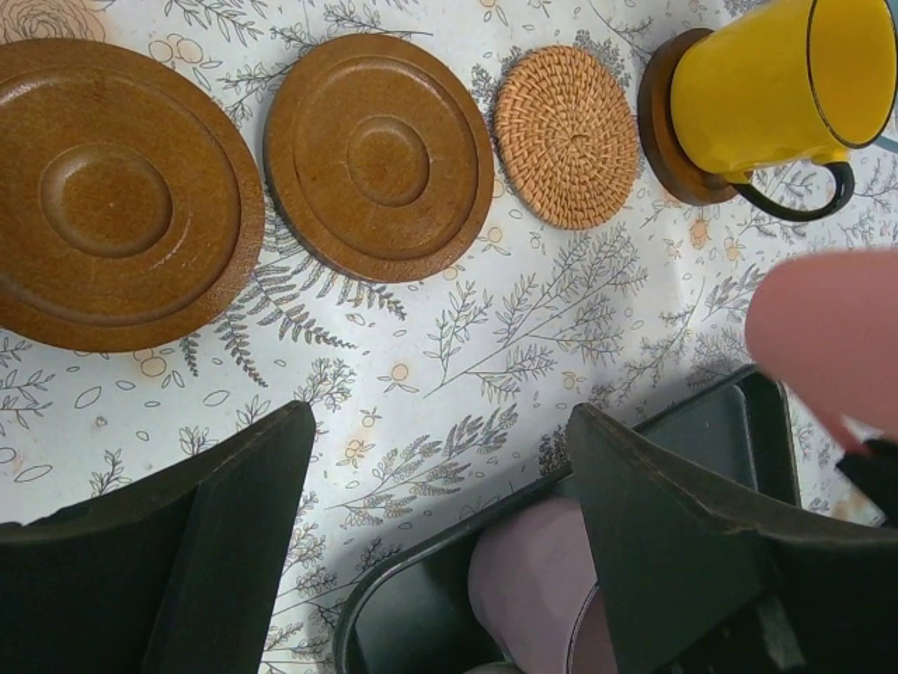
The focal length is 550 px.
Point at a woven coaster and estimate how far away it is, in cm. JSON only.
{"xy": [566, 136], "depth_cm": 29.8}
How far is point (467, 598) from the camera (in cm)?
28.7
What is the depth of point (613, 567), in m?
0.112
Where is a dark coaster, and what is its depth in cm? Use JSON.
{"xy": [660, 134], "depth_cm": 32.8}
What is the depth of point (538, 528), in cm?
26.4
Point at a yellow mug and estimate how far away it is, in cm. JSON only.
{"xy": [765, 84], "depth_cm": 27.5}
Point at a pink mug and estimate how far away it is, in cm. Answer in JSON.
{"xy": [531, 579], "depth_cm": 24.4}
